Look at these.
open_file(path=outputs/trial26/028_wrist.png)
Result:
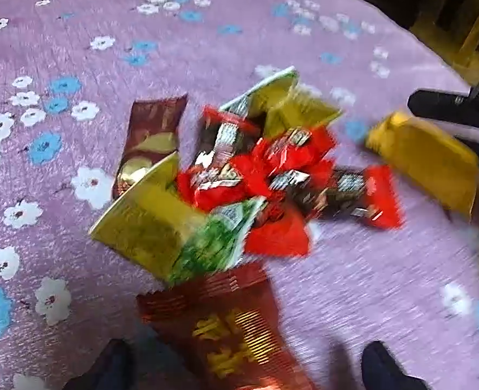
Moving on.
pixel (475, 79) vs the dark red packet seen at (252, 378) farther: Pixel (475, 79)
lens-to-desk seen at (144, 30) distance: 272 mm
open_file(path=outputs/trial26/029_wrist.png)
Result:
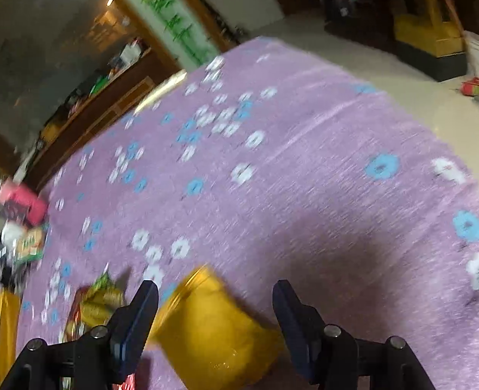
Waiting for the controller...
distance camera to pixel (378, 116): 162 mm
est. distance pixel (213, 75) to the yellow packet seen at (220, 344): 393 mm
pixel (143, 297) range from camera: 88 mm
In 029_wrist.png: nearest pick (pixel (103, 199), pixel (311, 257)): Pixel (311, 257)
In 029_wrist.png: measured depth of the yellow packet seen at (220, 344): 108 mm
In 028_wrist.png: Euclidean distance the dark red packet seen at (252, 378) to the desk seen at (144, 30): 293 mm
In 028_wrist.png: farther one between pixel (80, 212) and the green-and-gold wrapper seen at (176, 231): Pixel (80, 212)
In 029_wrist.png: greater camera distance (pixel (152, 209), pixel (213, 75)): Pixel (213, 75)
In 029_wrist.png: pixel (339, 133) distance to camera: 170 mm
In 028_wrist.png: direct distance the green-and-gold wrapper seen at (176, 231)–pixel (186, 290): 24 mm
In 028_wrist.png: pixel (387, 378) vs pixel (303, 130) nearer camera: Pixel (387, 378)
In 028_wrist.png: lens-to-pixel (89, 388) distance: 69 mm
